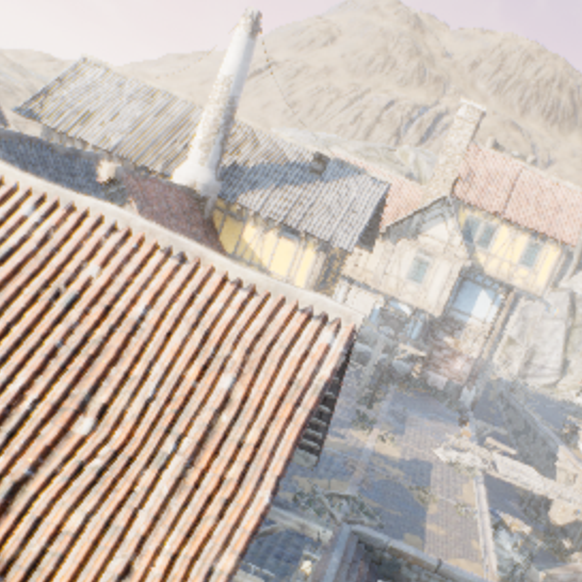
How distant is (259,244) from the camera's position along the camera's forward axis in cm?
2674

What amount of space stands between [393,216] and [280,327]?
3052cm

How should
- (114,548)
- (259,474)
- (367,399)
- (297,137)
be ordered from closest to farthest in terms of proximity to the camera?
(114,548)
(259,474)
(367,399)
(297,137)

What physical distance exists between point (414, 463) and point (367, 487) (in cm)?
420

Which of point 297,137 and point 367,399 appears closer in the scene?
point 367,399

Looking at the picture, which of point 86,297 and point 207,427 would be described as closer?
point 207,427

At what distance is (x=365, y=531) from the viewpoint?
16501 mm

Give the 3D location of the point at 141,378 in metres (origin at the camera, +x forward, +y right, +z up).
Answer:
(7.51, -1.57, -0.98)

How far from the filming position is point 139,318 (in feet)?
26.3

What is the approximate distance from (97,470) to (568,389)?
6596 cm

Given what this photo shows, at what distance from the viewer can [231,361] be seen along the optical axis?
781 cm

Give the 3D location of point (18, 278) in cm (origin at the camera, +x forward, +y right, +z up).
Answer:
(825, -303, 7)

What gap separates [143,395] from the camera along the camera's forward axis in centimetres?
742

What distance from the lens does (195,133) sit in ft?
93.8

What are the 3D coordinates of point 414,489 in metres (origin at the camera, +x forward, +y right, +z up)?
(20.60, 3.93, -6.29)

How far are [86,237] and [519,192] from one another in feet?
102

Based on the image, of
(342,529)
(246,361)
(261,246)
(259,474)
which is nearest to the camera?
(259,474)

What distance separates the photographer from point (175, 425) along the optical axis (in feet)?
23.8

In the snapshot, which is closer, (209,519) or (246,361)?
(209,519)

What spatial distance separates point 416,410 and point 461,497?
9.68 metres

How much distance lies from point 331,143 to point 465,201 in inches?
1690

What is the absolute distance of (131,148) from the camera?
27480mm

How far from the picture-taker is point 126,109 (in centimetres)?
2899
